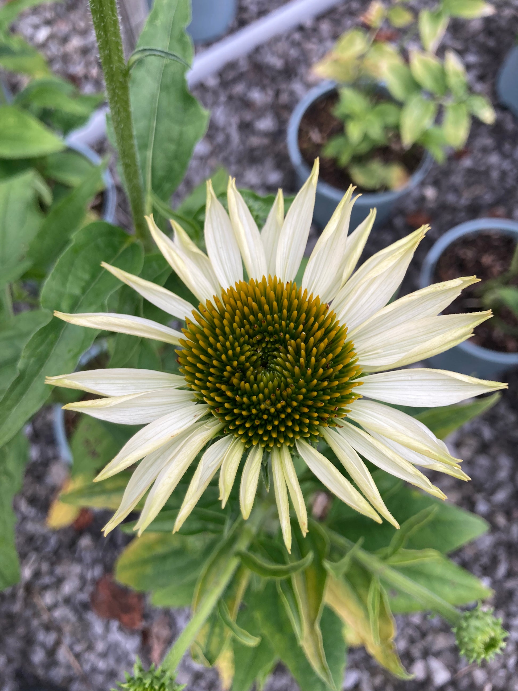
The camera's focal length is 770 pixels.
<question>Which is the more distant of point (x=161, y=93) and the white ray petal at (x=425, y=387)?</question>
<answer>Point (x=161, y=93) lies farther out.</answer>
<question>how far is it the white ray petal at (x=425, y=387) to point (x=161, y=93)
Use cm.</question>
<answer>Roughly 9.9 centimetres.</answer>
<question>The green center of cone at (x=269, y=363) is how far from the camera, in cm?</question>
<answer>Close to 17.9 centimetres.</answer>
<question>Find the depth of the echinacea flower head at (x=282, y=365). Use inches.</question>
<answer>Approximately 7.0 inches.</answer>
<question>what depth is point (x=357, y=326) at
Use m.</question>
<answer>About 0.178 metres from the camera.</answer>
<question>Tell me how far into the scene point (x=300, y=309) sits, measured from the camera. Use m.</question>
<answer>Approximately 0.179 metres.</answer>
